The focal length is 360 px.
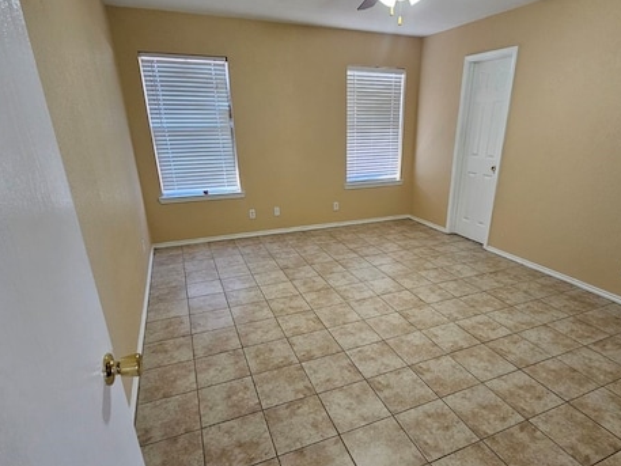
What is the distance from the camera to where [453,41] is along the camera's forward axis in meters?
4.15

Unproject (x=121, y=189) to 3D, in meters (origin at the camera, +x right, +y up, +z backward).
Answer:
(-1.28, 0.28, -2.60)

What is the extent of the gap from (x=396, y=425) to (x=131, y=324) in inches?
63.5

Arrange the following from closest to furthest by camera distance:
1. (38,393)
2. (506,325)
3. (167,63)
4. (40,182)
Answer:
1. (38,393)
2. (40,182)
3. (506,325)
4. (167,63)

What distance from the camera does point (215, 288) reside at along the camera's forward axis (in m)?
3.23

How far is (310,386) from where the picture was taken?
198 centimetres

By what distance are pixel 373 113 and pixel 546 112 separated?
208 centimetres

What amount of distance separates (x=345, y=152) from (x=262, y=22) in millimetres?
1676

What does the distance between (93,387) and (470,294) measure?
293 centimetres

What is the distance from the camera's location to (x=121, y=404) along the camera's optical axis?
0.82 m

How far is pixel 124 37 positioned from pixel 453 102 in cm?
348

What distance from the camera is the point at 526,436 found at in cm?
158

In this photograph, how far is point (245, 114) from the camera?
416 centimetres

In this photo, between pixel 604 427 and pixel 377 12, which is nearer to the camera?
pixel 604 427

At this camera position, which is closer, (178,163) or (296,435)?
(296,435)

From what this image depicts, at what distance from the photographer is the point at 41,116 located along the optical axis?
675 mm

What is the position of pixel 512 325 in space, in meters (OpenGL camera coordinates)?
(1.48, -0.68, -2.49)

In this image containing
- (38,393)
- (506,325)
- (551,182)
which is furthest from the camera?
(551,182)

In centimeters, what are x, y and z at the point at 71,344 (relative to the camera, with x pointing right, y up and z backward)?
(-38, -18, -60)

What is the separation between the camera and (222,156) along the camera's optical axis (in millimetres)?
4245

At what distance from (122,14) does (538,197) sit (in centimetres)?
421

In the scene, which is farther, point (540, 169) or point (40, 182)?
point (540, 169)

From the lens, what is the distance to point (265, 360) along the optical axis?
7.28ft
